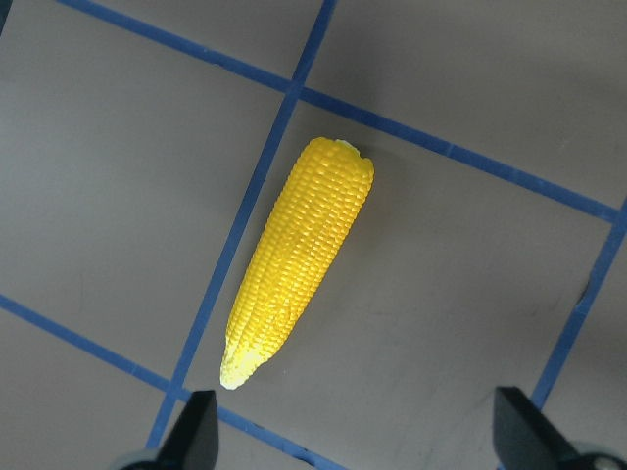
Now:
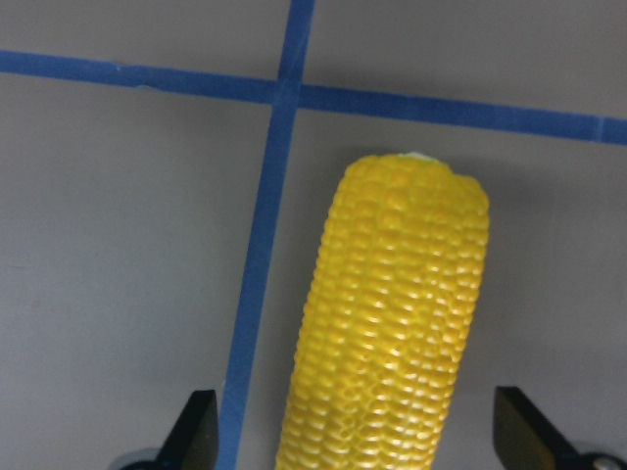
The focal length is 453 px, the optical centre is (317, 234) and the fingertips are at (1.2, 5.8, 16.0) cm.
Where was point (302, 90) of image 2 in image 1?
[303, 89]
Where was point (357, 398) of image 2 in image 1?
[287, 244]
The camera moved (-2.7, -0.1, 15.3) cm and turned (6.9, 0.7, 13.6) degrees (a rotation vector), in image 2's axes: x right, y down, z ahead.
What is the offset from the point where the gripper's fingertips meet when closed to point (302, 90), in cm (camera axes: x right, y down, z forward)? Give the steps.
In image 1: (303, 89)
Lens distortion: small
With the camera's turn undone = (303, 89) rotated by (-6.9, -0.7, -13.6) degrees = (272, 154)
Shift in y = 154 - 90 = 64 px
Pixels from centre = 154 - 234 = -80 px
Depth = (focal length * move down - pixels from centre * move ahead) / shift = (453 * (-0.1) - (-80) * 15.3) / 64 = (-45.3 - (-1224)) / 64 = 1178.7 / 64 = 18.4 cm
Right of the camera = (x - centre x) * depth / focal length = (302 - 317) * 18.4 / 453 = -0.6 cm
Down from the camera = (y - centre y) * depth / focal length = (90 - 234) * 18.4 / 453 = -5.8 cm
From the fingertips = (right, down, depth) - fingertips = (-0.6, -5.8, 18.4) - (1.2, 5.8, 16.0) = (-1.8, -11.6, 2.4) cm
Between the fingers? no
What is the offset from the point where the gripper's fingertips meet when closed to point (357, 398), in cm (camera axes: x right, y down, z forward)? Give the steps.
In image 1: (287, 244)
Lens distortion: small
With the camera's turn undone = (287, 244) rotated by (-6.9, -0.7, -13.6) degrees = (291, 306)
Shift in y = 306 - 398 = -92 px
Pixels from centre = 306 - 234 = 72 px
Depth = (focal length * move down - pixels from centre * move ahead) / shift = (453 * (-0.1) - 72 * 15.3) / (-92) = (-45.3 - 1101.6) / (-92) = -1146.9 / (-92) = 12.5 cm
Right of the camera = (x - centre x) * depth / focal length = (357 - 317) * 12.5 / 453 = 1.1 cm
Down from the camera = (y - centre y) * depth / focal length = (398 - 234) * 12.5 / 453 = 4.5 cm
From the fingertips = (right, down, depth) - fingertips = (1.1, 4.5, 12.5) - (1.2, 5.8, 16.0) = (-0.1, -1.3, -3.5) cm
Between the fingers? maybe
